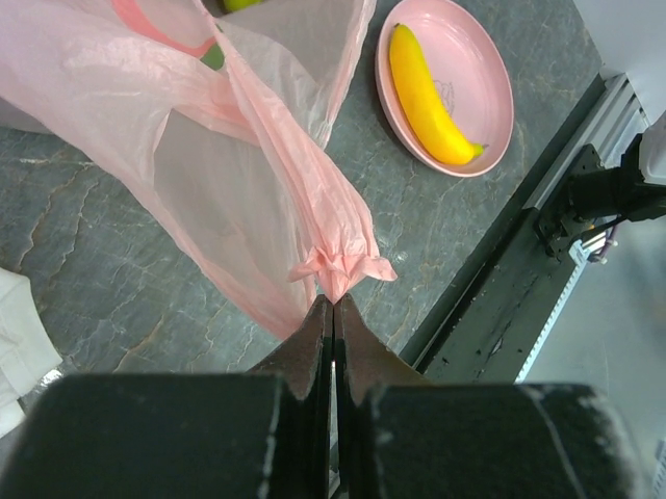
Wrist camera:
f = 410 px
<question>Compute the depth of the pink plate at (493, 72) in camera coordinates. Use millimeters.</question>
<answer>Roughly 494 millimeters.</answer>
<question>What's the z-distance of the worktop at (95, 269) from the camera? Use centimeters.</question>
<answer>It's 27.8 centimeters away.</answer>
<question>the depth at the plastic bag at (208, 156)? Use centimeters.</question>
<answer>The camera is 20.1 centimeters from the plastic bag at (208, 156).</answer>
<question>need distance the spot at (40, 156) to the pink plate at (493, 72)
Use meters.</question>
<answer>0.475 meters</answer>
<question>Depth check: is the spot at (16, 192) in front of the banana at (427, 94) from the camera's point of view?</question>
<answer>Yep.</answer>
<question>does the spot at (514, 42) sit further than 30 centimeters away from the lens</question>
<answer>Yep.</answer>
